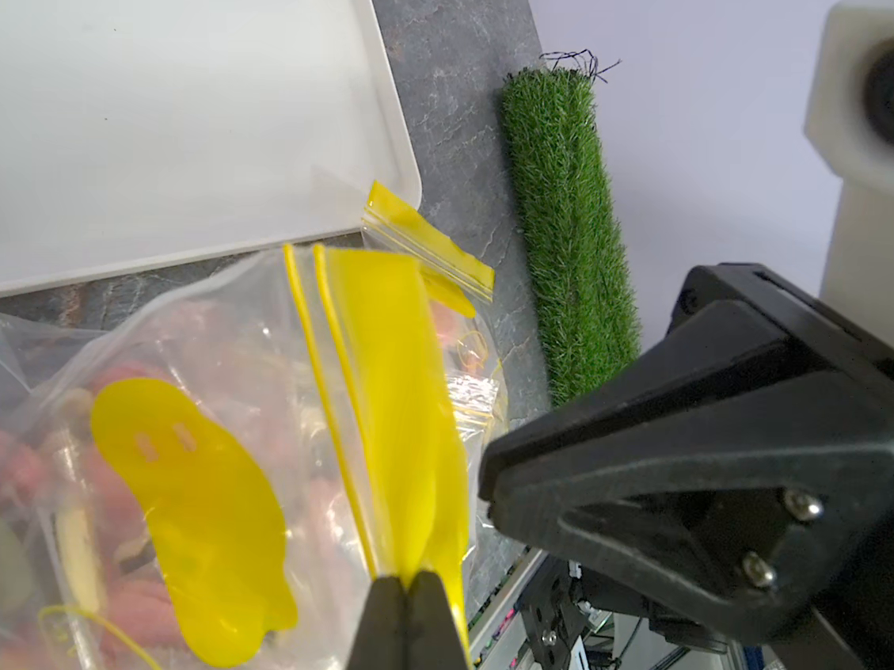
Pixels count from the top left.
**Question:** How far above or below the gripper's pointing line does the white tray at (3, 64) sit in the in-hand camera in centimeters? Reply in plain English.
**Answer:** Moving 7.1 cm up aligns it.

**Question:** In gripper-forward terms, how far away is the white tray from the tips in centimeters? Reply in plain English.
**Answer:** About 17.9 cm.

**Question:** How far should you strafe to line up with the white tray in centimeters? Reply in plain English.
**Answer:** 16.3 cm to the left, roughly.

